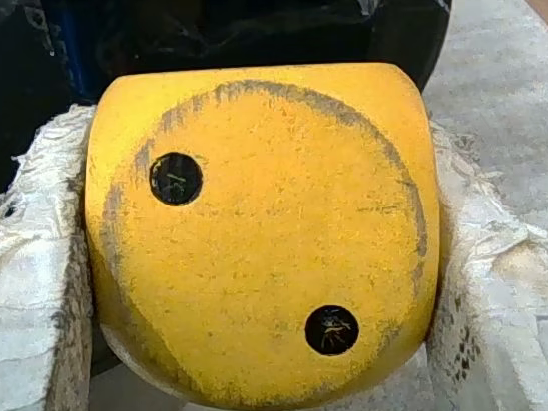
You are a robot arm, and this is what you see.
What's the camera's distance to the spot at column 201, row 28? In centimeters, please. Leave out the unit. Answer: 45.8
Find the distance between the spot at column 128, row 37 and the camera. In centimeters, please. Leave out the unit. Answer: 45.0
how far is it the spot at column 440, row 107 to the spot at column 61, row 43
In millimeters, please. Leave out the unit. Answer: 727
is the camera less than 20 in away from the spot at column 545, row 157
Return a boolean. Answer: False
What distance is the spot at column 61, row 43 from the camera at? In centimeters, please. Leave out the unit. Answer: 44.3
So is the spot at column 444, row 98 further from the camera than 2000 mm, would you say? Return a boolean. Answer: False
